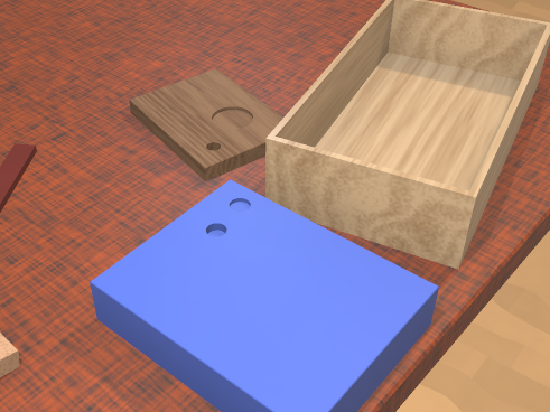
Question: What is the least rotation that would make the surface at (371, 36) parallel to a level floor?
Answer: 90 degrees.

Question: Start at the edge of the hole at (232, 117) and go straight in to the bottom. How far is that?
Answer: 0.3 centimeters.

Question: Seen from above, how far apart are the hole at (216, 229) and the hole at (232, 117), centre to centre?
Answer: 16.1 centimeters.

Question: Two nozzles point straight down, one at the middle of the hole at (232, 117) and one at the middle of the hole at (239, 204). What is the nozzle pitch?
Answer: 13.6 centimeters.

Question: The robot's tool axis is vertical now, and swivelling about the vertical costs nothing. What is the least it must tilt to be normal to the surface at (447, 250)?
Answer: 90 degrees.

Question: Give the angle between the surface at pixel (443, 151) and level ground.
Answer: 0 degrees.

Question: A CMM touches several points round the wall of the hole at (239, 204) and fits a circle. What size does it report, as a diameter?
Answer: 1.4 centimeters.

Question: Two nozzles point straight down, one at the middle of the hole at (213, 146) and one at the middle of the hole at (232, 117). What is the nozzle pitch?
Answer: 4.3 centimeters.

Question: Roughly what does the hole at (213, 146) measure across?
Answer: 1.1 centimeters.

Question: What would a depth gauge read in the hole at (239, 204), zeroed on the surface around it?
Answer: 0.3 centimeters.

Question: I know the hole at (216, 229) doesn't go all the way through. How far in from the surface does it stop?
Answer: 0.6 centimeters.

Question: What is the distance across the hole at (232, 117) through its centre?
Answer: 3.4 centimeters.

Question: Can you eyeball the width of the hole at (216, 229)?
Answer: 1.3 centimeters.

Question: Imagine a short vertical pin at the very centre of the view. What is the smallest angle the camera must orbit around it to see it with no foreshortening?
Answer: 40 degrees.

